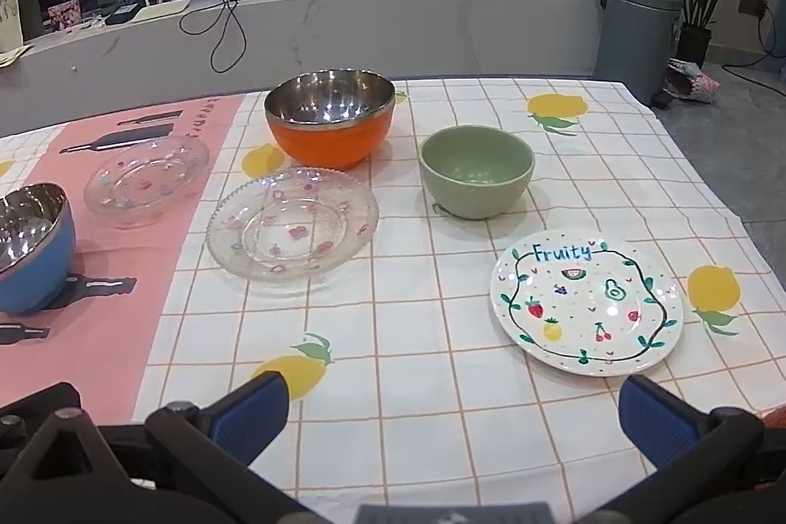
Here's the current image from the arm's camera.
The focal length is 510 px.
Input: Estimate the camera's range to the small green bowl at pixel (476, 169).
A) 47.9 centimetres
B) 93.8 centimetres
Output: A) 47.9 centimetres
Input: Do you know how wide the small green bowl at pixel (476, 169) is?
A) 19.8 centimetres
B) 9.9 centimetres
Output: B) 9.9 centimetres
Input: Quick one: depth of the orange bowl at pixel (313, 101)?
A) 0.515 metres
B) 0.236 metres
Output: A) 0.515 metres
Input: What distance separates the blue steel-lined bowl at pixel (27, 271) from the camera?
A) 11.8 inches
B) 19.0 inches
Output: A) 11.8 inches
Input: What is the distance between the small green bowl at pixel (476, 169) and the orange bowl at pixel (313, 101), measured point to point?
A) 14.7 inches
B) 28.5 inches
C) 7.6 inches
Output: C) 7.6 inches
